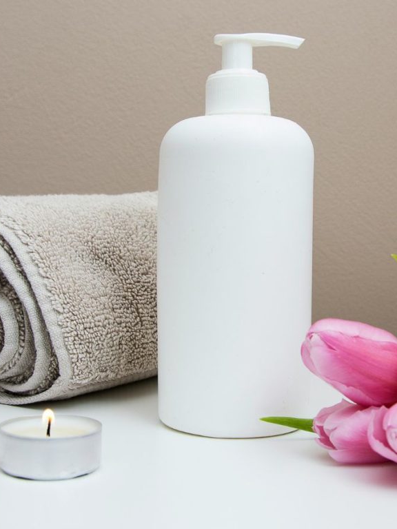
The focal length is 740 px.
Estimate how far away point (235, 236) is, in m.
0.45
